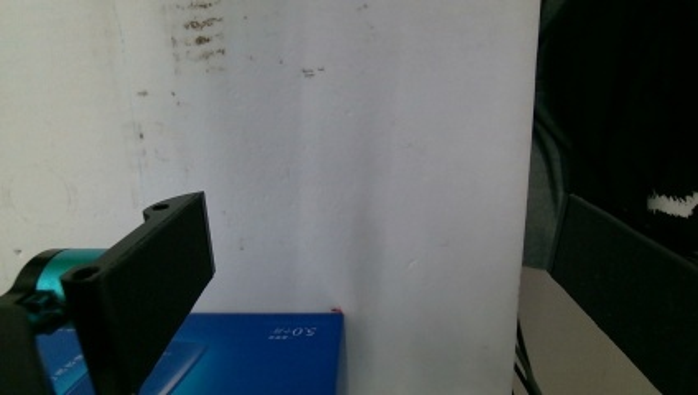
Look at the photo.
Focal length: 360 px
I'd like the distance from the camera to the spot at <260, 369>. 0.226 meters
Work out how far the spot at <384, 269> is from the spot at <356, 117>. 0.121 meters
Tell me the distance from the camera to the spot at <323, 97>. 0.264 meters
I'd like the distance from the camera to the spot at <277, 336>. 0.261 meters
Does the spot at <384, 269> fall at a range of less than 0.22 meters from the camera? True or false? False
